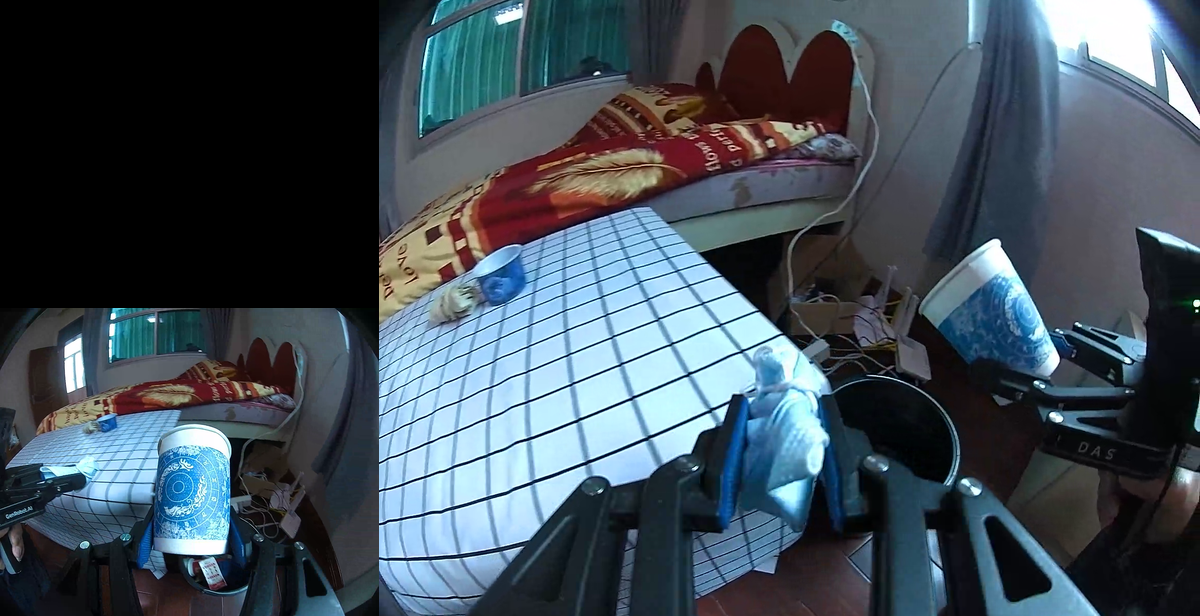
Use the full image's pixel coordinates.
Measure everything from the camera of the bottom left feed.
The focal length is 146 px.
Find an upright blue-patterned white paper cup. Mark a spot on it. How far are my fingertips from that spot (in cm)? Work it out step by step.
Where the fingertips would meet: at (192, 511), depth ≈ 12.9 cm
Upright blue-patterned white paper cup: at (192, 493), depth ≈ 8.3 cm
Forward = object depth − fingertip depth = 8.3 − 12.9 = -4.6 cm
Right of the fingertips ≈ 0.0 cm
Down from the fingertips ≈ -2.4 cm
Straight-line distance = √(forward² + right² + down²) = √((-4.6)² + 0.0² + (-2.4)²) = 5.2 cm
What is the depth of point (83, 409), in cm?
62.7
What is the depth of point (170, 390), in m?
0.651
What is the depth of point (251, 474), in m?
0.853
